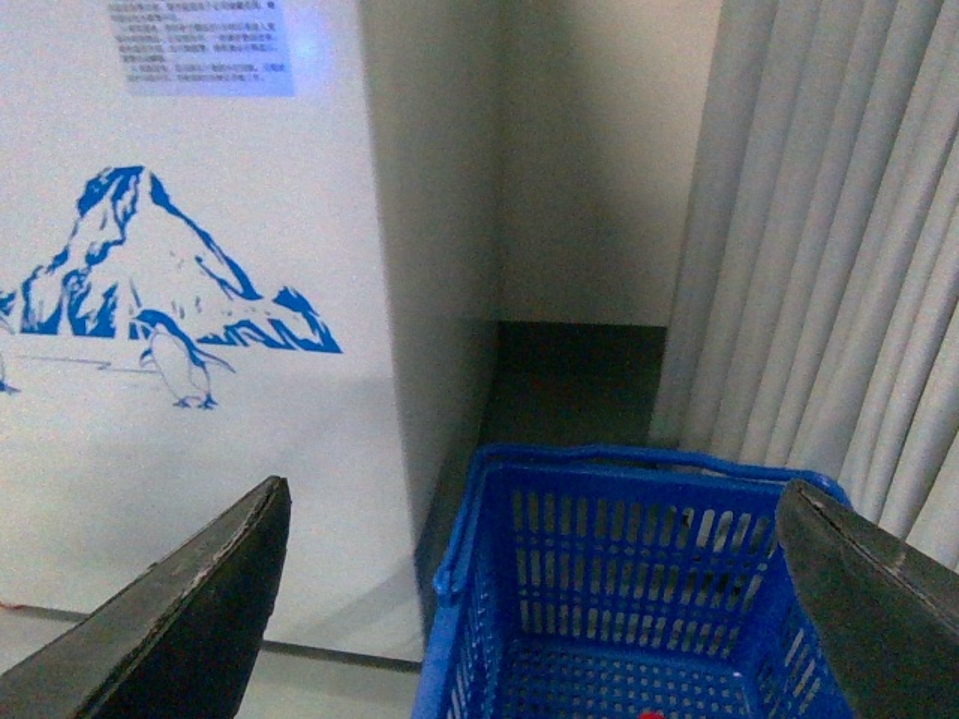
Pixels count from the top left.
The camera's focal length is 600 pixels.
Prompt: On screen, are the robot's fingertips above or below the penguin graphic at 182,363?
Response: The robot's fingertips appear below the penguin graphic at 182,363 in the picture.

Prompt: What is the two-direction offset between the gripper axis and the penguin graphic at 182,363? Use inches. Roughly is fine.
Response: The in-plane displacement from the gripper axis to the penguin graphic at 182,363 amounts to 8in to the left and 5in down.

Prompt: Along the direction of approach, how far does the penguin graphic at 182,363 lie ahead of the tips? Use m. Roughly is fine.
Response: In the pointing direction, the distance still to close between the jaws and the penguin graphic at 182,363 is 0.28m.

